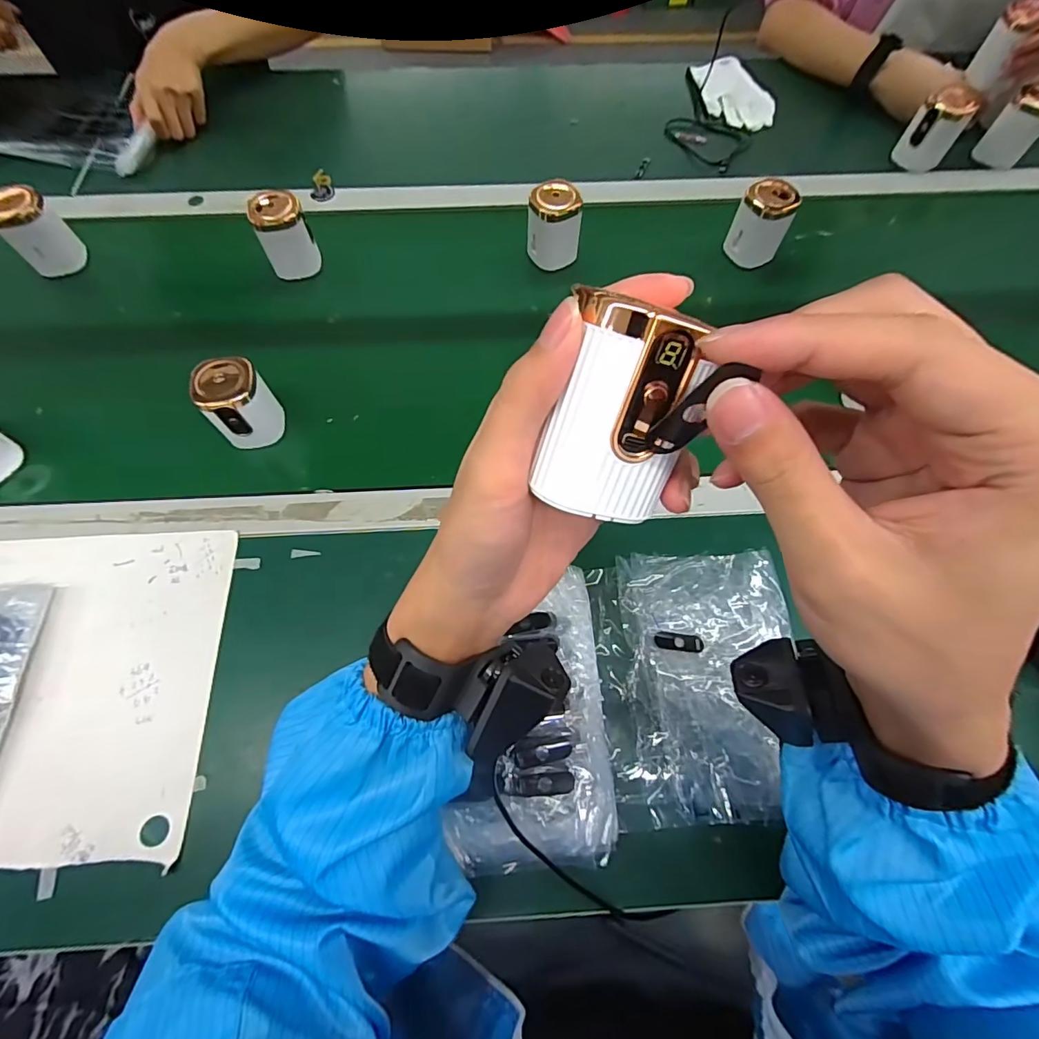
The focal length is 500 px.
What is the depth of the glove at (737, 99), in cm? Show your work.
Endpoints: (701, 65), (761, 130)
Physical size: about 13.3 cm
Size in the image = sqrt((761 - 701)^2 + (130 - 65)^2) = 88 px
Distance = focal length * physical size / size in the image = 500 * 13.3 / 88 = 75.6 cm
